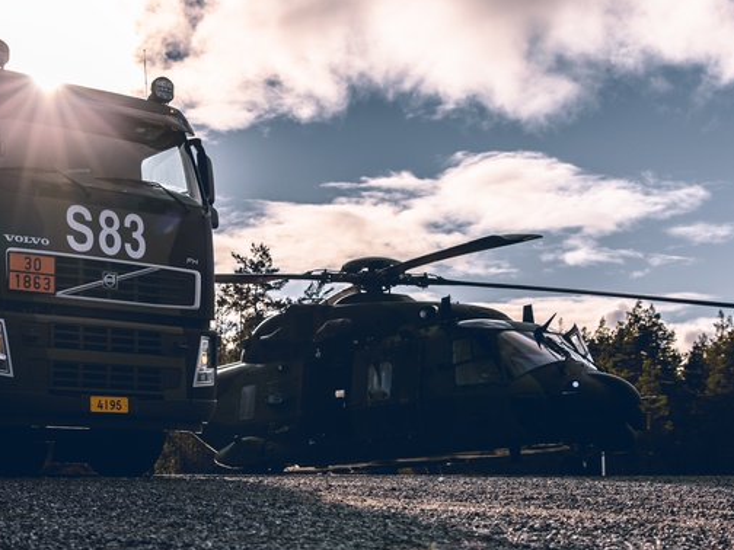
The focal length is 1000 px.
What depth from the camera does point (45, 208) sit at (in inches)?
344

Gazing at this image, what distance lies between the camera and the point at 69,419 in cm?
875

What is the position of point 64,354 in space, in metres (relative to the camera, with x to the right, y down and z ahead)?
(-2.72, 0.71, 8.74)

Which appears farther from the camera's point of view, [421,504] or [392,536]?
[421,504]

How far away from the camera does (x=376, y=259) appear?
1682 centimetres

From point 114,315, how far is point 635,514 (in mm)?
5014

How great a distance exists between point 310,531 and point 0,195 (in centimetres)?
500

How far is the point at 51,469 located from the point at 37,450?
26.5 feet

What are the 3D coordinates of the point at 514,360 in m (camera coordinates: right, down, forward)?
(2.15, 1.27, 14.99)

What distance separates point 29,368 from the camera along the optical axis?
336 inches

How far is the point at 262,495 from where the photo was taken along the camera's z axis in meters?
7.34

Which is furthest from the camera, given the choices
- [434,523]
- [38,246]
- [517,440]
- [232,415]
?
[232,415]

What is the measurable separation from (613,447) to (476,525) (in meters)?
10.0

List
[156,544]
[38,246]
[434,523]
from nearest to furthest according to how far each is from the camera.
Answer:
[156,544] → [434,523] → [38,246]

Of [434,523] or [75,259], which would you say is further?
[75,259]

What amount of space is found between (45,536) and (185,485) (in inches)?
159

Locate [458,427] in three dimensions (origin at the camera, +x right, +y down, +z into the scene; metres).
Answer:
(1.34, 2.28, 15.04)

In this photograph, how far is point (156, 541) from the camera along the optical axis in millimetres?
4493

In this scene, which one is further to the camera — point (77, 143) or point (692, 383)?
point (692, 383)

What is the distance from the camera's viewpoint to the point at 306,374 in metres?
16.7

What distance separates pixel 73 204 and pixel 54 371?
5.04 ft

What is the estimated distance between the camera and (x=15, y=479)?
8500 mm

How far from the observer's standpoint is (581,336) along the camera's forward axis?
1626 centimetres
